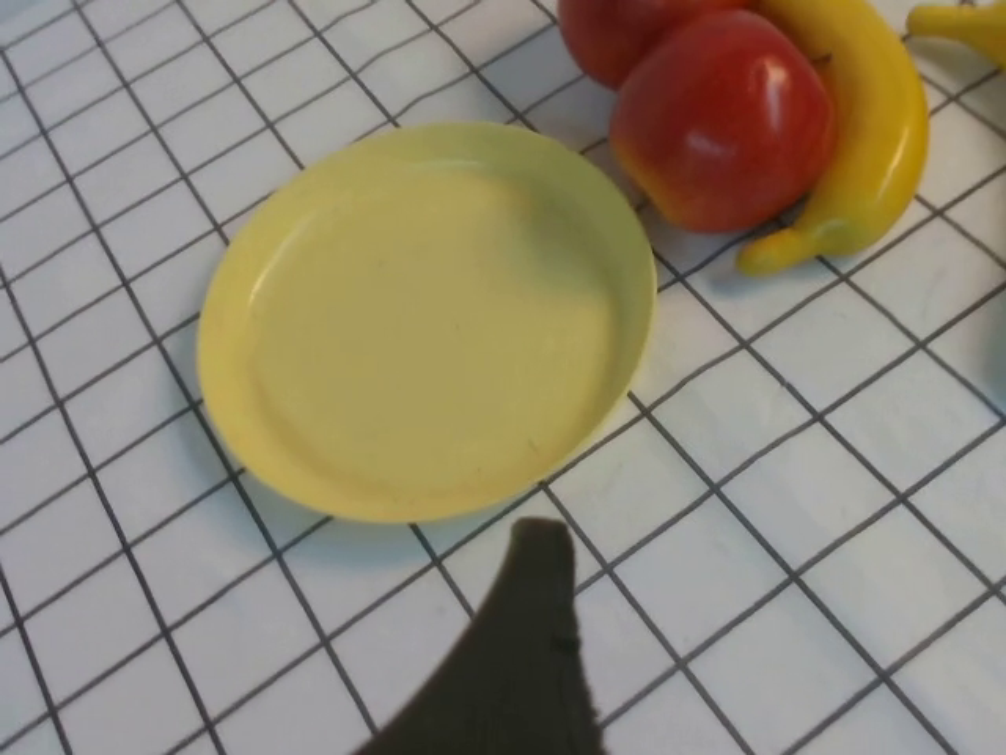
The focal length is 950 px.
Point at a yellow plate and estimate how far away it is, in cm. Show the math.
Location: (425, 326)
Opposite edges: (218, 427), (635, 218)
Size in the image = √((635 - 218)² + (427 - 218)²) = 466 px
True size ≈ 18.5 cm
Depth = focal length · true size / size in the image = 950 · 18.5 / 466 = 37.7 cm
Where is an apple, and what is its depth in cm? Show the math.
Location: (725, 114)
Opposite edges: (654, 51), (796, 200)
Size in the image = √((796 - 654)² + (200 - 51)²) = 206 px
True size ≈ 7.6 cm
Depth = focal length · true size / size in the image = 950 · 7.6 / 206 = 35.0 cm
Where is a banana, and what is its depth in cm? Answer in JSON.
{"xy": [868, 184], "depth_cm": 35.1}
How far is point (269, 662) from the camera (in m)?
0.345
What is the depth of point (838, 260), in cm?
37.0
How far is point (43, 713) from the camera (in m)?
0.356
